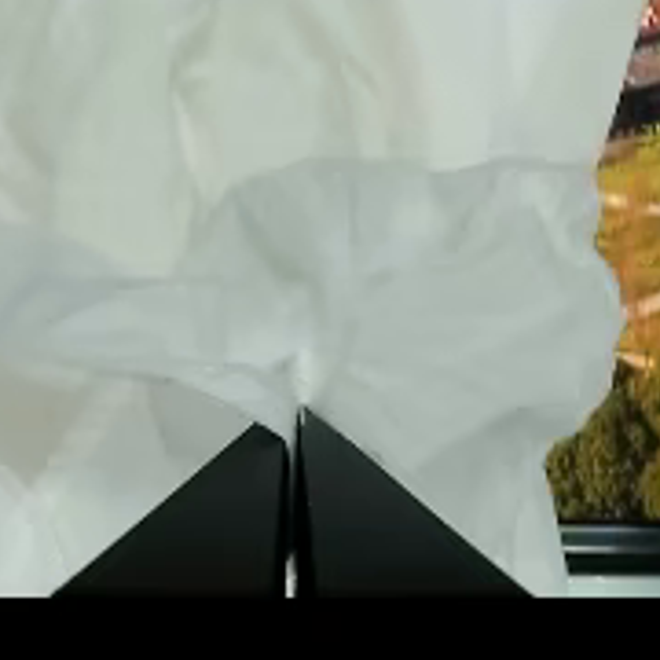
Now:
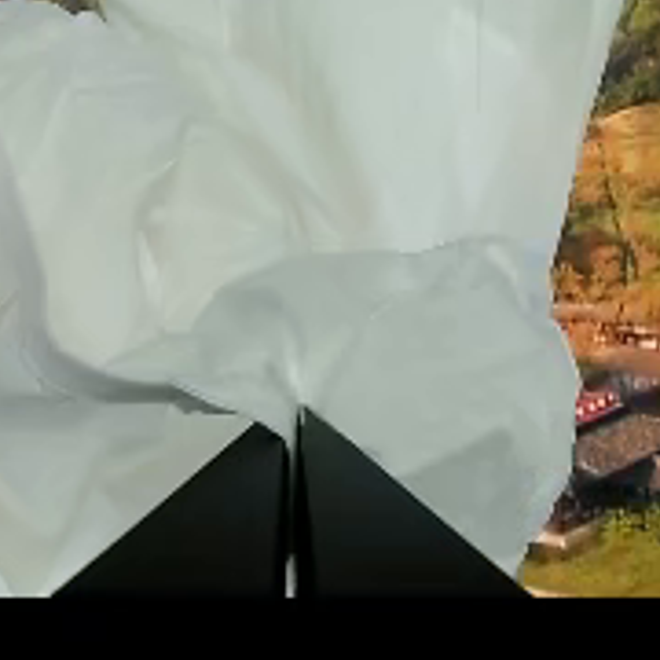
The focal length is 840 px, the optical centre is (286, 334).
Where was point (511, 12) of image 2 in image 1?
out of view
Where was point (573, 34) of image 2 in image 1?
out of view
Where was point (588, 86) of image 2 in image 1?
out of view
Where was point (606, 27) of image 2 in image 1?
out of view
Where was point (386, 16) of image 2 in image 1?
out of view
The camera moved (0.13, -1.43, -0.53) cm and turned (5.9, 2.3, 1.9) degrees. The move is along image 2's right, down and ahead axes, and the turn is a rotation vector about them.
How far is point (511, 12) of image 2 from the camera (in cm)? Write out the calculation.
Match in image 1: out of view, so can't triangulate
Depth by eye ~ 41.9 cm
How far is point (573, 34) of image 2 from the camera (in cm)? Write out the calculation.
Match in image 1: out of view, so can't triangulate
Depth by eye ~ 41.7 cm
